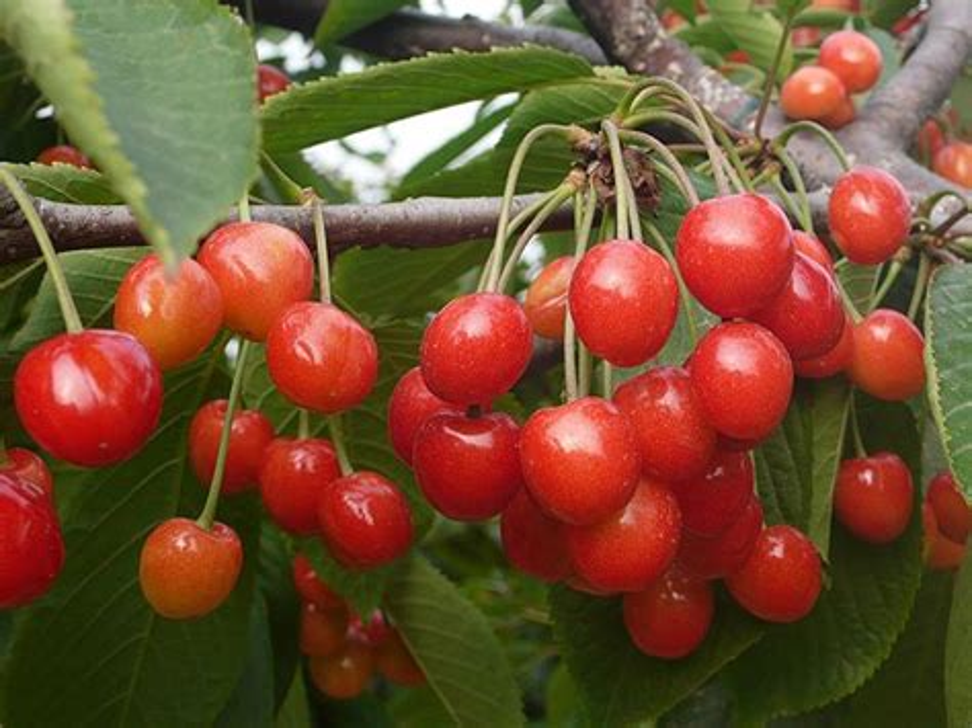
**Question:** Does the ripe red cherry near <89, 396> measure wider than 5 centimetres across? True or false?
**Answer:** false

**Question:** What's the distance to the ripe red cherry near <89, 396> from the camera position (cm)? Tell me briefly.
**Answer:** About 31.9 centimetres.

